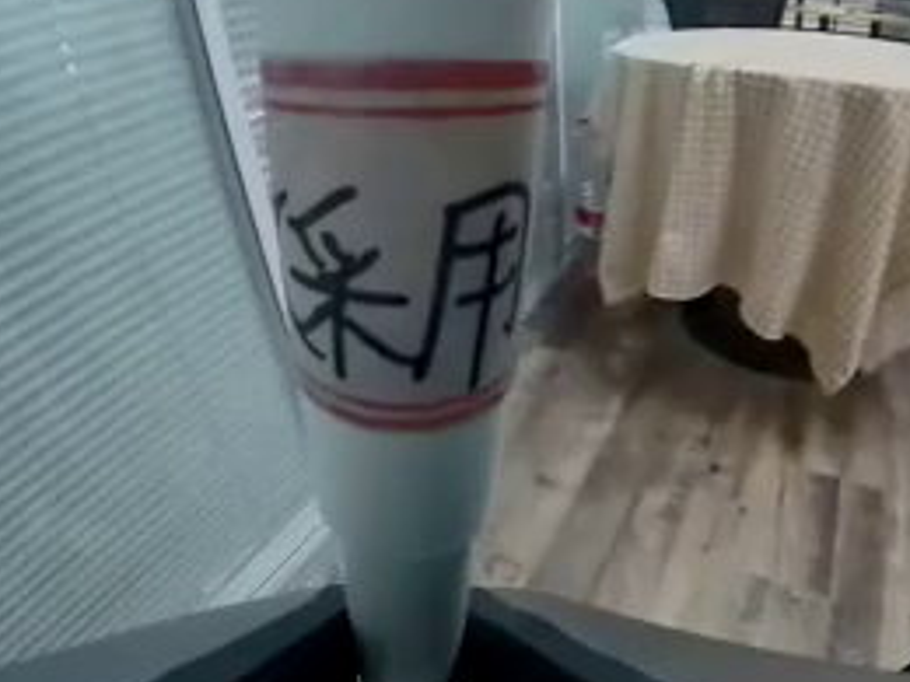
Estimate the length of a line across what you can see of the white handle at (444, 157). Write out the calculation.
True size ≈ 2.8 cm
Endpoints: (267, 157), (544, 157)
Apparent size = 544 - 267 = 277 px
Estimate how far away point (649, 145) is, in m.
1.00
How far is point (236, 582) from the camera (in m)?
0.86
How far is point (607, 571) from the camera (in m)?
0.86
